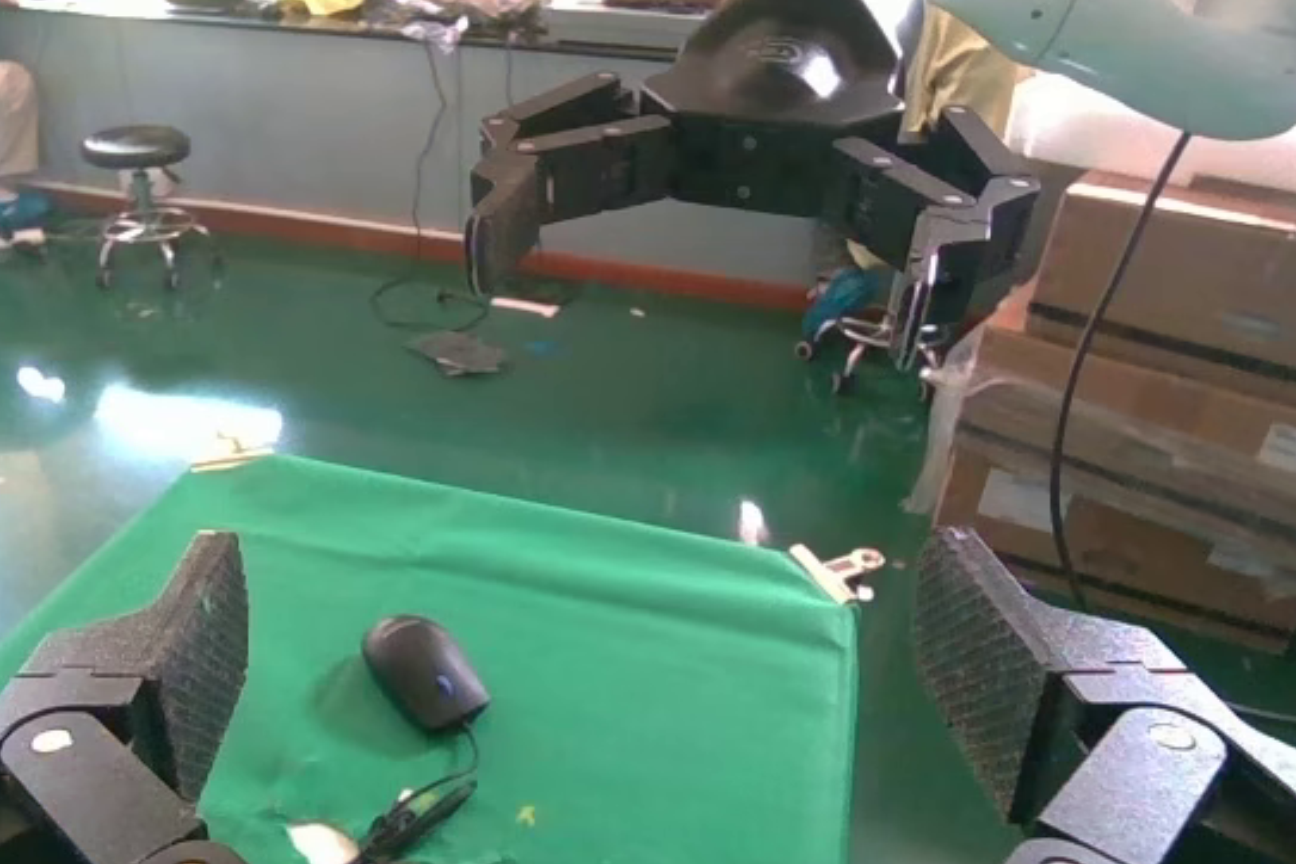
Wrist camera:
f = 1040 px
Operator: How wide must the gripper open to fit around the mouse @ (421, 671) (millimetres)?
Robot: 57 mm
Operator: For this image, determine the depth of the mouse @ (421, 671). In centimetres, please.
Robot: 67.5 cm
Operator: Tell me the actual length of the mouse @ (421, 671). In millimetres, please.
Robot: 93 mm
